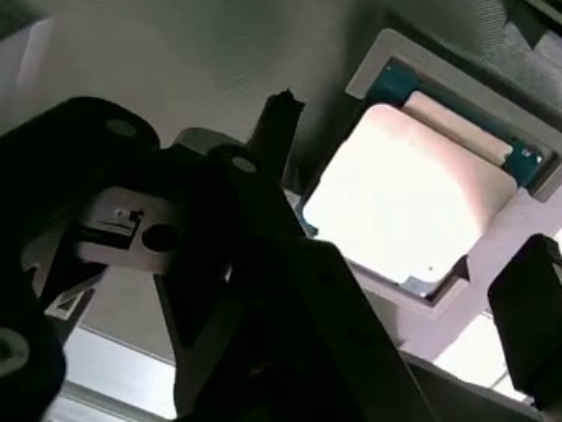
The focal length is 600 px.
<question>Estimate the distance from the camera to the cpu @ x=404, y=199.</question>
<answer>14.7 centimeters.</answer>
<question>When you look at this picture and think about how far things are from the camera, which would you say is nearer, the spot at pixel x=140, y=55 or the spot at pixel x=12, y=318?</question>
<answer>The spot at pixel x=12, y=318.</answer>
<question>Tell me how far into the scene the spot at pixel x=457, y=138 sits, measured from the camera.</question>
<answer>14.1 centimeters.</answer>
<question>the depth at the grey tray @ x=178, y=9?</question>
<answer>14.5 centimeters.</answer>
<question>Which would the camera see as farther away: the spot at pixel x=307, y=96 or the spot at pixel x=72, y=103?</question>
<answer>The spot at pixel x=307, y=96.</answer>
<question>Checking: how far is the spot at pixel x=394, y=255 from my camera right now?</question>
<answer>15.8 centimeters.</answer>
